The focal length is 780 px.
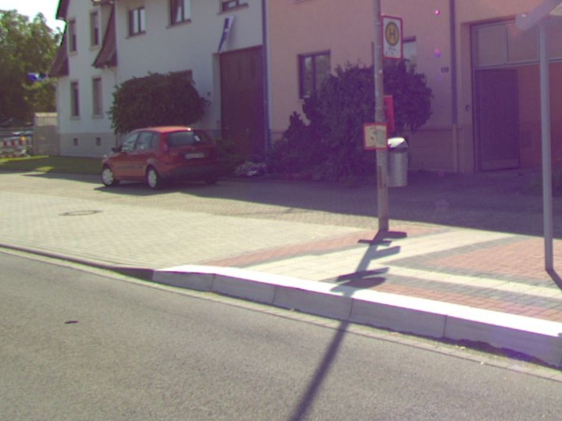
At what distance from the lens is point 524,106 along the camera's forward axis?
716 inches

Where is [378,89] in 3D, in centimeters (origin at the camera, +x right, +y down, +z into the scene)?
(201, -243, 1596)

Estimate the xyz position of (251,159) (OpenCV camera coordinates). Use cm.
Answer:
(-82, -149, 2384)

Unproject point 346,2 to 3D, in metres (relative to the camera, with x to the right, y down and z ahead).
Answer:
(1.72, -5.40, 20.56)

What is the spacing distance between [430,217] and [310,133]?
8.10 metres

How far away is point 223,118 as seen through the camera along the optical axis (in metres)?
27.9

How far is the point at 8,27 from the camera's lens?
8287 centimetres

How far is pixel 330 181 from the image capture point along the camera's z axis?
1802cm

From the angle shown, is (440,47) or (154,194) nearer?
(440,47)

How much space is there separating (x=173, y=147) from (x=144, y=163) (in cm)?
89

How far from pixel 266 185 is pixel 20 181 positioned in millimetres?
12550

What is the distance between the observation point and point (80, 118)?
131ft

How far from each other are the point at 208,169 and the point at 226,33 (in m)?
8.46

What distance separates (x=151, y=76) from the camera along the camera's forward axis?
32.3 meters

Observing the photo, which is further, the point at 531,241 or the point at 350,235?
the point at 350,235

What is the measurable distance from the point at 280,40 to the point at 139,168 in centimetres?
649

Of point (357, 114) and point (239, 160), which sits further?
point (239, 160)

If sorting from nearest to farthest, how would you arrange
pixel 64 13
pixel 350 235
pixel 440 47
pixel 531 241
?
pixel 531 241 < pixel 350 235 < pixel 440 47 < pixel 64 13

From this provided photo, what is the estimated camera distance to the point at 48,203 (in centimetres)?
1908

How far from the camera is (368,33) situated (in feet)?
65.1

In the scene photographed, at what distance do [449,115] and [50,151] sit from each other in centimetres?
3204

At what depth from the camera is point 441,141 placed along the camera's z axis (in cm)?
1780

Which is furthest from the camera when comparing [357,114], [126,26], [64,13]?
[64,13]
